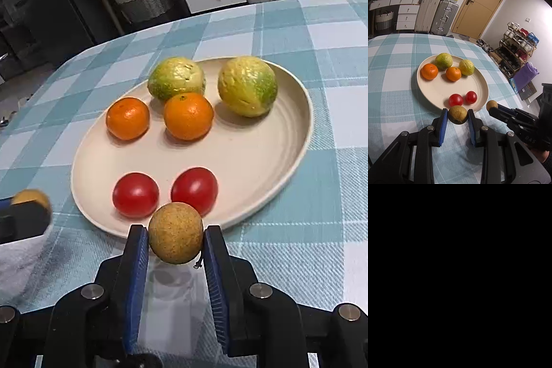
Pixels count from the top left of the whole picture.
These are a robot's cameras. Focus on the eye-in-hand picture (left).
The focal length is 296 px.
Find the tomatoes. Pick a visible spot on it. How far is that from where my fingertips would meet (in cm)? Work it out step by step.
Where the fingertips would meet: at (176, 245), depth ≈ 12.9 cm
Tomatoes: at (135, 194), depth ≈ 18.0 cm
Ahead = object depth - fingertip depth = 18.0 - 12.9 = 5.1 cm
Right of the fingertips ≈ -2.4 cm
Down from the fingertips ≈ -1.7 cm
Distance = sqrt(ahead^2 + right^2 + down^2) = sqrt(5.1^2 + (-2.4)^2 + (-1.7)^2) = 5.9 cm
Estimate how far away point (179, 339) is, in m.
0.134
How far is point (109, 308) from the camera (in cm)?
7.8
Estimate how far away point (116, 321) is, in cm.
7.3
